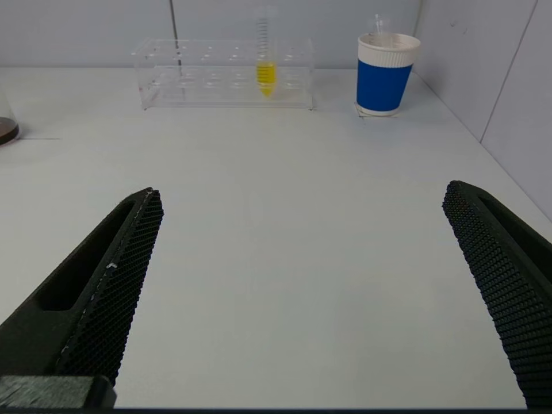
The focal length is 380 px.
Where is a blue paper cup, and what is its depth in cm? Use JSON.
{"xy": [387, 49], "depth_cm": 44.1}
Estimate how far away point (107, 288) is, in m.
0.085
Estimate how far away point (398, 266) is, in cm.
29.0
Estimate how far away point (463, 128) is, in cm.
47.9
